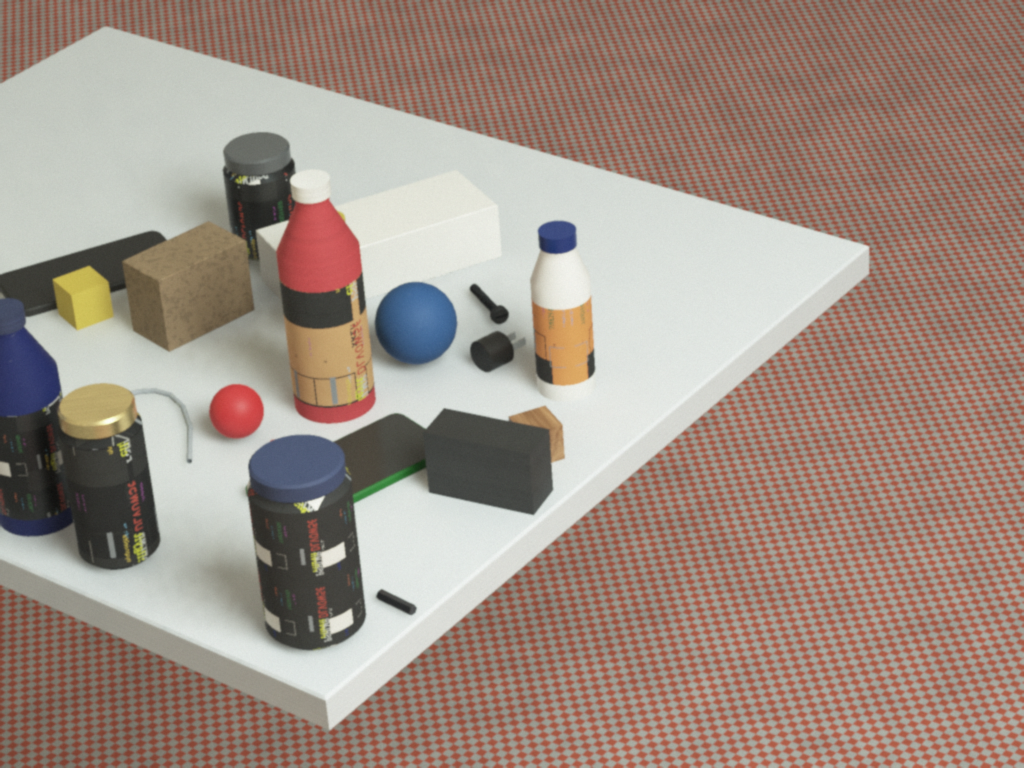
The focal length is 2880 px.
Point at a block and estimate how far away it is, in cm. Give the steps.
Pixel: (488, 461)
Edge pixels: (425, 448), (551, 474)
Span in the image = √((551 - 425)² + (474 - 448)²) = 129 px
Real span ≈ 9.6 cm
Depth = focal length · real span / span in the image = 2880 · 9.6 / 129 = 214.3 cm
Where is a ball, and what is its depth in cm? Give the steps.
Pixel: (236, 411)
Edge pixels: (209, 411), (263, 411)
Span in the image = 263 - 209 = 54 px
Real span ≈ 4.2 cm
Depth = focal length · real span / span in the image = 2880 · 4.2 / 54 = 224.0 cm
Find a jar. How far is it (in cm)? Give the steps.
Pixel: (108, 476)
Edge pixels: (92, 384), (123, 568)
Span in the image = √((123 - 92)² + (568 - 384)²) = 187 px
Real span ≈ 13.8 cm
Depth = focal length · real span / span in the image = 2880 · 13.8 / 187 = 212.5 cm
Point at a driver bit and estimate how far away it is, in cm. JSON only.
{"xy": [396, 602], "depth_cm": 204.5}
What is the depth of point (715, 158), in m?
4.091
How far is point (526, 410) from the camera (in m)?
2.259
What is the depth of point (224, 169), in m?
2.463
